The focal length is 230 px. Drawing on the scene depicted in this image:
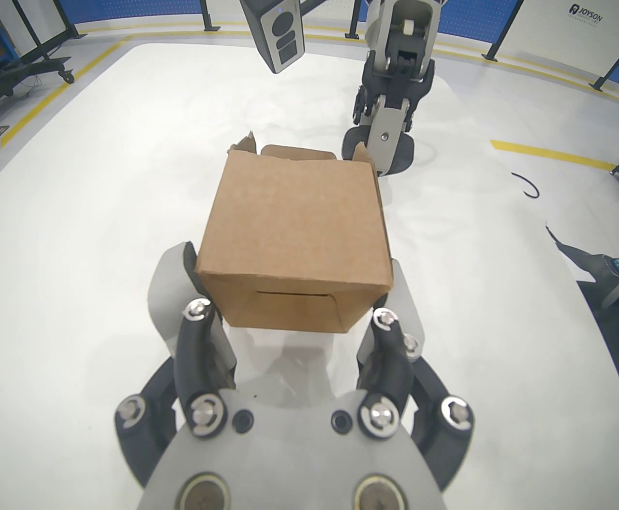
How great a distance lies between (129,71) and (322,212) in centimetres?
46.3

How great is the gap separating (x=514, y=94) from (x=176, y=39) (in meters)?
3.075

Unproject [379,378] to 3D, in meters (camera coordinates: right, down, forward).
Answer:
(0.025, 0.036, 0.069)

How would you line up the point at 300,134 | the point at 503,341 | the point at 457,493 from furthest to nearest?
1. the point at 300,134
2. the point at 503,341
3. the point at 457,493

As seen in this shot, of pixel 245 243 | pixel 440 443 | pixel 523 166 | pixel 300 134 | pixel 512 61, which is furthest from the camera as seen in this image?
pixel 512 61

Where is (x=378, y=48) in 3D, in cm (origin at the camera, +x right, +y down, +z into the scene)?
(5.6, -14.2, 14.8)

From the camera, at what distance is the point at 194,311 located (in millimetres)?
83

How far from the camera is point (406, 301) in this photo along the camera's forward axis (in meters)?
0.094

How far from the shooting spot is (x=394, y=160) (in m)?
0.178

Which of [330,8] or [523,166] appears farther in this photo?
[330,8]

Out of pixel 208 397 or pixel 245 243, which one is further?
pixel 245 243

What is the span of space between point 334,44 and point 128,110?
2618mm

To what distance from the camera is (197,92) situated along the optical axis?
12.39 inches

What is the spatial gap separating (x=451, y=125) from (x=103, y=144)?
0.456 meters

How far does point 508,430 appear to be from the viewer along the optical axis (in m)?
0.134

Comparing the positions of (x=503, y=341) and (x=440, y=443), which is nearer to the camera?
(x=440, y=443)

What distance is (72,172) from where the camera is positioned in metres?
0.222

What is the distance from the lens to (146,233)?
0.191m

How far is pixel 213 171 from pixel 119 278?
133 millimetres

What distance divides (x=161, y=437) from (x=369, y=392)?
0.207 feet

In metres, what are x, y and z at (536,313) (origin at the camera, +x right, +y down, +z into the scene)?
(0.200, 0.045, 0.178)

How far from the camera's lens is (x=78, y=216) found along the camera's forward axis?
19.5cm

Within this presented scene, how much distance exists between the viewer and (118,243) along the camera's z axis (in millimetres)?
184
